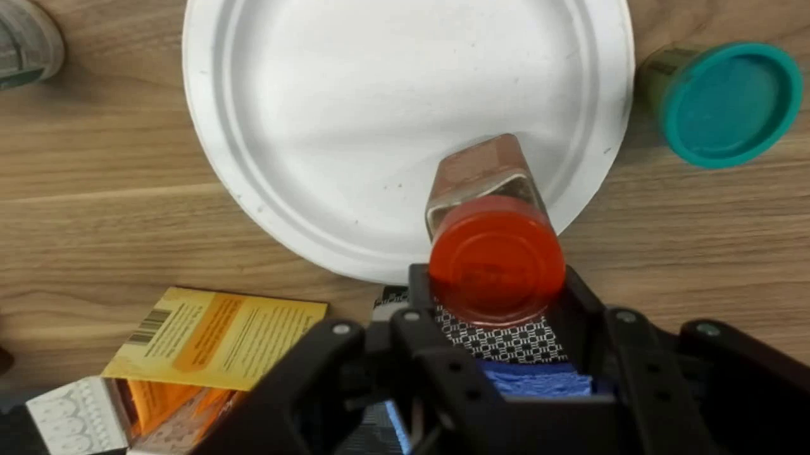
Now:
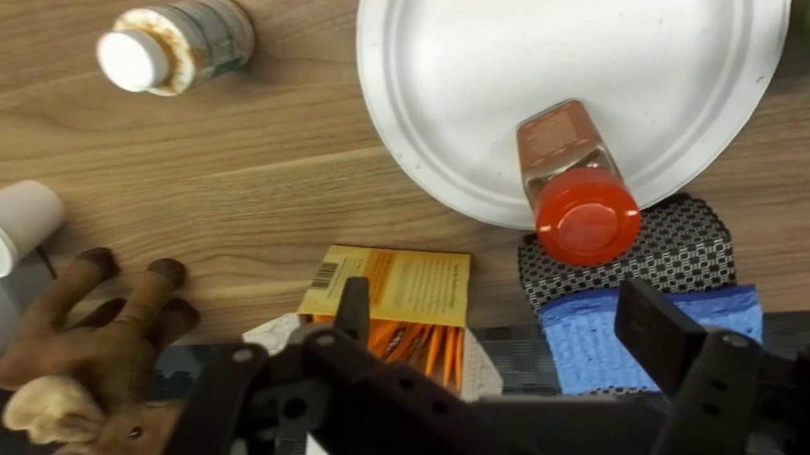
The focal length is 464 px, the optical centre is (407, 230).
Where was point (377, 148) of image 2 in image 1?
[218, 184]
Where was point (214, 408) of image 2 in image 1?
on the gripper
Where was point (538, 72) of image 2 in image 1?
[392, 119]
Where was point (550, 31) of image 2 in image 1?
[404, 78]
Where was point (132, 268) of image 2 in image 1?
out of view
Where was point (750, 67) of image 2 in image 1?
[597, 138]
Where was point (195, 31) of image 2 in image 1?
out of view
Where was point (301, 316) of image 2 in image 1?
[106, 380]
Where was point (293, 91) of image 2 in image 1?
[116, 112]
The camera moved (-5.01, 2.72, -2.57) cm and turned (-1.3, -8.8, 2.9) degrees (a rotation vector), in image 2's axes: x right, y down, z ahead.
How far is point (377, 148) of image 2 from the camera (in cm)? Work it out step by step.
In image 1: (218, 184)
Lens distortion: small
With the camera's turn undone = (218, 184) rotated by (1.3, 8.8, -2.9) degrees = (294, 183)
Parallax in x = 294 - 377 = -83 px
Pixels from centre = 294 - 407 = -113 px
Depth = (focal length × move right - pixels from centre × move ahead) / parallax = (464 × (-5.01) - (-113) × (-2.57)) / (-83) = (-2324.64 - 290.41) / (-83) = -2615.05 / (-83) = 31.5 cm
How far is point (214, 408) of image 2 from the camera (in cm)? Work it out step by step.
In image 1: it moves with the camera, so can't triangulate
Depth by eye ≈ 9.0 cm
